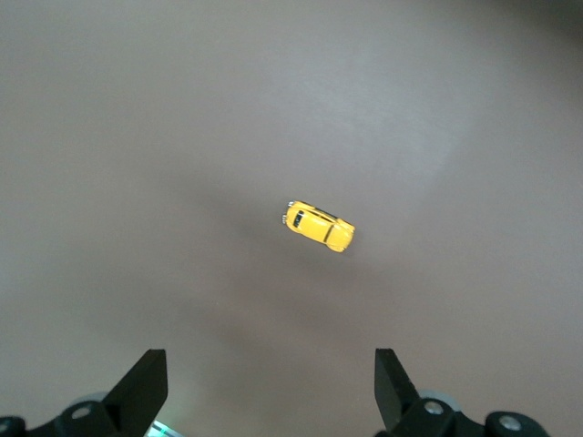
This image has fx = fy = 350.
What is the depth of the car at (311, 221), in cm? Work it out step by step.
Real size ≈ 10.6 cm
Edges: (287, 210), (351, 241)
Size in the image = √((351 - 287)² + (241 - 210)²) = 71 px
Distance = focal length × real size / size in the image = 350 × 10.6 / 71 = 52.3 cm
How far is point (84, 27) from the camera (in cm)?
53.0
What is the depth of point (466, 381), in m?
0.57
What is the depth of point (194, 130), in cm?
54.3
